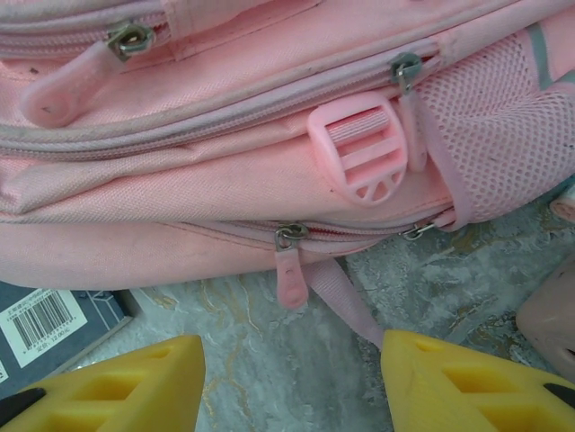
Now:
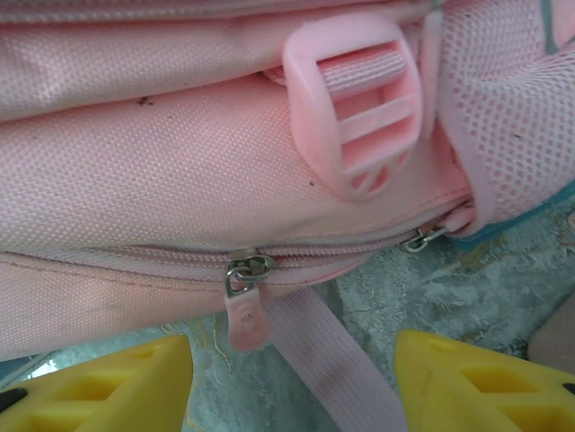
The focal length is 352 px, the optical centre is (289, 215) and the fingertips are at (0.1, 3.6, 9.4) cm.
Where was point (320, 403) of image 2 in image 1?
[337, 365]
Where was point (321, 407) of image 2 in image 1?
[338, 369]
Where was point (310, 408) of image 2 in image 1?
[329, 371]
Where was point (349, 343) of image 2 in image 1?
[363, 311]
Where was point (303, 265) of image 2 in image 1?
[328, 240]
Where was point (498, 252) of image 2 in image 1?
[487, 237]
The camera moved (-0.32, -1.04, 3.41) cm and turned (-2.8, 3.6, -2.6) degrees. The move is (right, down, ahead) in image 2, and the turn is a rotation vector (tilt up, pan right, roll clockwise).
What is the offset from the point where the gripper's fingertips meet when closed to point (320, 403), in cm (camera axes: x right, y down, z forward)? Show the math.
Match in image 1: (337, 365)
Lens distortion: small
Corrected for the turn = (337, 365) rotated by (2.8, -3.6, 2.6) degrees = (308, 346)
Disparity in y = 346 − 403 = -57 px
Pixels from centre = 346 − 215 = 131 px
Depth = (focal length × move down − pixels from centre × move ahead) ÷ disparity = (352 × (-1.04) − 131 × 3.41) ÷ (-57) = (-366.08 − 446.71) ÷ (-57) = -812.79 ÷ (-57) = 14.3 cm
Right of the camera = (x − centre x) × depth ÷ focal length = (320 − 289) × 14.3 ÷ 352 = 1.3 cm
Down from the camera = (y − centre y) × depth ÷ focal length = (403 − 215) × 14.3 ÷ 352 = 7.6 cm
Offset = (right, down, depth) − fingertips = (1.3, 7.6, 14.3) − (0.1, 3.6, 9.4) = (1.2, 4.0, 4.9) cm
Would the fingertips close on that exact spot? no
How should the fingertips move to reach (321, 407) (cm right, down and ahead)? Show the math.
Match in image 1: (338, 369)
Lens distortion: small
Corrected for the turn = (338, 369) rotated by (2.8, -3.6, 2.6) degrees = (308, 350)
Disparity in y = 350 − 407 = -57 px
Pixels from centre = 350 − 215 = 135 px
Depth = (focal length × move down − pixels from centre × move ahead) ÷ disparity = (352 × (-1.04) − 135 × 3.41) ÷ (-57) = (-366.08 − 460.35) ÷ (-57) = -826.43 ÷ (-57) = 14.5 cm
Right of the camera = (x − centre x) × depth ÷ focal length = (321 − 289) × 14.5 ÷ 352 = 1.3 cm
Down from the camera = (y − centre y) × depth ÷ focal length = (407 − 215) × 14.5 ÷ 352 = 7.9 cm
Offset = (right, down, depth) − fingertips = (1.3, 7.9, 14.5) − (0.1, 3.6, 9.4) = (1.2, 4.3, 5.1) cm
Would the fingertips close on that exact spot? no
